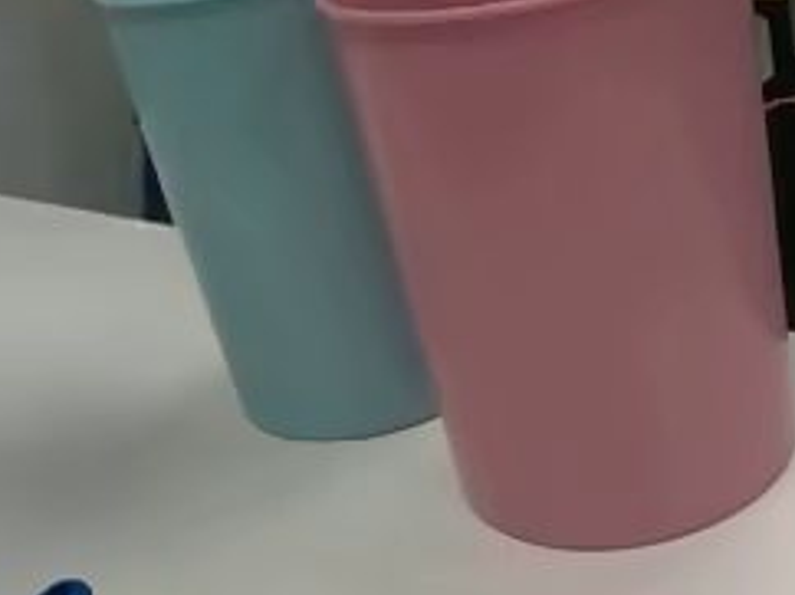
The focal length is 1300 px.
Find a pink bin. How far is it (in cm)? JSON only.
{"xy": [569, 169], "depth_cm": 43.1}
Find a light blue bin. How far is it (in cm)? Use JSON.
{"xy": [248, 116], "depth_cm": 53.6}
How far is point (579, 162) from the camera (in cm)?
43.0
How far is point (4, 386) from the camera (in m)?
0.710
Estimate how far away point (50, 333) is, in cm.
76.3
